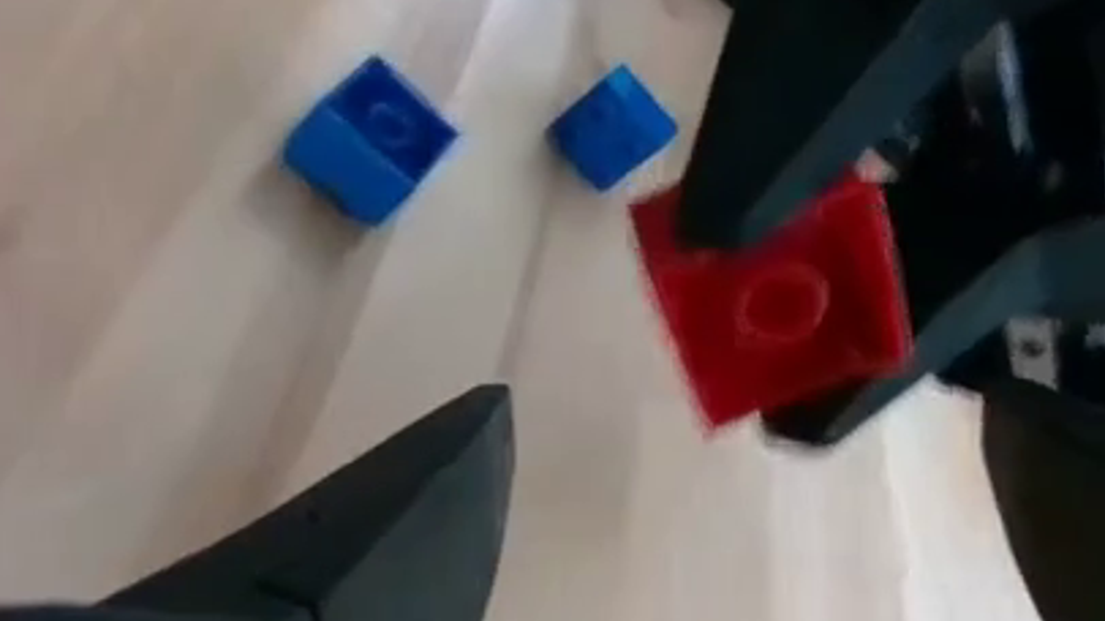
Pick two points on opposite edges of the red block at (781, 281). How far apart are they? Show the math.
Actual span: about 3.3 cm
Endpoints: (663, 315), (896, 249)
Span in pixels = sqrt((896 - 663)^2 + (315 - 249)^2) = 242 px
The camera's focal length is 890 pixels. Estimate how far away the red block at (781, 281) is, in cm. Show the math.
Depth = focal length * actual span / span in pixels = 890 * 3.3 / 242 = 12.1 cm
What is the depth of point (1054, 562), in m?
0.086
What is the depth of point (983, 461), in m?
0.100
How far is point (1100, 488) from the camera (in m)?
0.079
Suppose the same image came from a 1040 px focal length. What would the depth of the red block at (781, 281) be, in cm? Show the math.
Depth = focal length * actual span / span in pixels = 1040 * 3.3 / 242 = 14.2 cm
